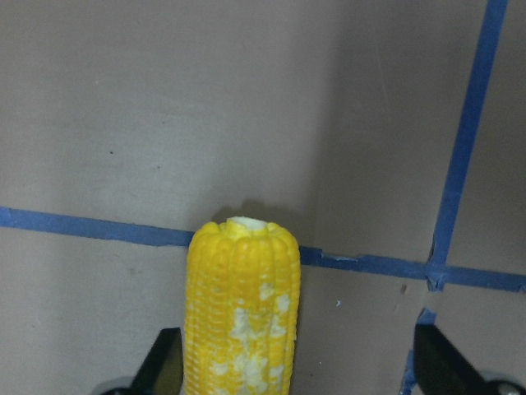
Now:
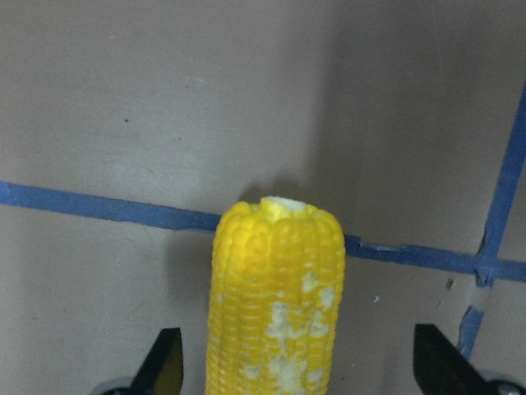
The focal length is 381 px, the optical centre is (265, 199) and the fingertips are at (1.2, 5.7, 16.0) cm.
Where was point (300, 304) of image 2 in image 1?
[258, 310]
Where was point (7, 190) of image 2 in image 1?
[8, 214]
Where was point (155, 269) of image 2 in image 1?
[140, 281]
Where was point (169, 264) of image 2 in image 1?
[152, 276]
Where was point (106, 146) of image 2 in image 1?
[94, 175]
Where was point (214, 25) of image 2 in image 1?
[186, 70]
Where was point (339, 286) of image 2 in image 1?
[295, 294]
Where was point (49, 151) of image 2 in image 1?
[44, 181]
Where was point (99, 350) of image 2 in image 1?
[92, 353]
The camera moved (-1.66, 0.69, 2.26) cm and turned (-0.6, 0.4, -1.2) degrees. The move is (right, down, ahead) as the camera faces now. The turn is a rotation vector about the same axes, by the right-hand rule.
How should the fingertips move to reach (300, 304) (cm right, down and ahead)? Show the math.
In image 1: (258, 310)
Lens distortion: small
With the camera's turn undone = (258, 310) rotated by (0.6, -0.4, 1.2) degrees = (253, 306)
Parallax in x = 253 - 300 = -47 px
Pixels from centre = 253 - 265 = -12 px
Depth = (focal length × move right - pixels from centre × move ahead) / parallax = (381 × (-1.66) - (-12) × 2.26) / (-47) = (-632.46 - (-27.12)) / (-47) = -605.34 / (-47) = 12.9 cm
Right of the camera = (x - centre x) × depth / focal length = (300 - 265) × 12.9 / 381 = 1.2 cm
Down from the camera = (y - centre y) × depth / focal length = (304 - 199) × 12.9 / 381 = 3.6 cm
From the fingertips = (right, down, depth) - fingertips = (1.2, 3.6, 12.9) - (1.2, 5.7, 16.0) = (0.0, -2.1, -3.1) cm
Between the fingers? no
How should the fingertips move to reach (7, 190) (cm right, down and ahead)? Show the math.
In image 1: (8, 214)
Lens distortion: small
With the camera's turn undone = (8, 214) rotated by (0.6, -0.4, 1.2) degrees = (4, 205)
Parallax in y = 205 - 190 = 15 px
Pixels from centre = 205 - 199 = 6 px
Depth = (focal length × move down - pixels from centre × move ahead) / parallax = (381 × 0.69 - 6 × 2.26) / 15 = (262.89 - 13.56) / 15 = 249.33 / 15 = 16.6 cm
Right of the camera = (x - centre x) × depth / focal length = (7 - 265) × 16.6 / 381 = -11.2 cm
Down from the camera = (y - centre y) × depth / focal length = (190 - 199) × 16.6 / 381 = -0.4 cm
From the fingertips = (right, down, depth) - fingertips = (-11.2, -0.4, 16.6) - (1.2, 5.7, 16.0) = (-12.4, -6.1, 0.6) cm
Between the fingers? no
